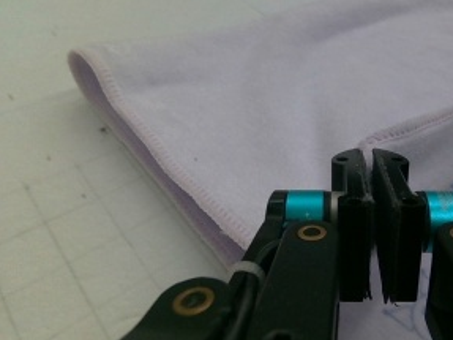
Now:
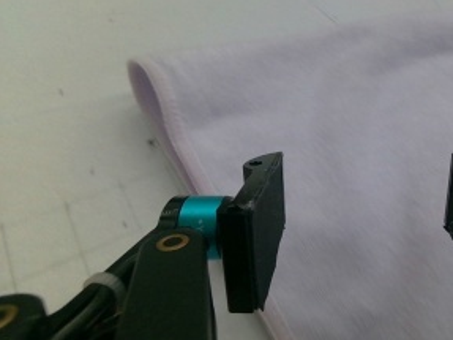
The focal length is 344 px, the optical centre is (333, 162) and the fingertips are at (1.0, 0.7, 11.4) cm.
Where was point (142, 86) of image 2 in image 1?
[84, 74]
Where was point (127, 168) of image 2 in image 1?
[81, 152]
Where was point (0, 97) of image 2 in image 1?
out of view
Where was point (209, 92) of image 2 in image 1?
[147, 71]
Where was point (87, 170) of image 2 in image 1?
[44, 157]
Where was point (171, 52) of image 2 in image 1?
[109, 43]
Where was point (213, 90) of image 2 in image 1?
[152, 69]
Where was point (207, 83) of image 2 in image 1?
[145, 63]
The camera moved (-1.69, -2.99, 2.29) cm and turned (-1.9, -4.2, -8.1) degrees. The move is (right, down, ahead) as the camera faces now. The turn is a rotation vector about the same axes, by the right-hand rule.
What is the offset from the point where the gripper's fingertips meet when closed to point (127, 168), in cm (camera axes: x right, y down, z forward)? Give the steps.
In image 1: (81, 152)
Lens distortion: small
Corrected for the turn = (81, 152) rotated by (1.9, 4.2, 8.1) degrees = (122, 109)
Shift in y = 109 − 168 = -59 px
Pixels from centre = 109 − 162 = -53 px
Depth = (focal length × move down − pixels from centre × move ahead) / shift = (344 × (-2.99) − (-53) × 2.29) / (-59) = (-1028.56 − (-121.37)) / (-59) = -907.19 / (-59) = 15.4 cm
Right of the camera = (x − centre x) × depth / focal length = (127 − 333) × 15.4 / 344 = -9.2 cm
Down from the camera = (y − centre y) × depth / focal length = (168 − 162) × 15.4 / 344 = 0.3 cm
Offset = (right, down, depth) − fingertips = (-9.2, 0.3, 15.4) − (1.0, 0.7, 11.4) = (-10.2, -0.4, 4.0) cm
Between the fingers? no
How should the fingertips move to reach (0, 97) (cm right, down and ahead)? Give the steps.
In image 1: out of view, so can't triangulate
Depth ≈ 16.3 cm
Right of the camera = (x − centre x) × depth / focal length = (0 − 333) × 16.3 / 344 = -15.8 cm
Down from the camera = (y − centre y) × depth / focal length = (97 − 162) × 16.3 / 344 = -3.1 cm
Offset = (right, down, depth) − fingertips = (-15.8, -3.1, 16.3) − (1.0, 0.7, 11.4) = (-16.8, -3.8, 4.9) cm
Between the fingers? no
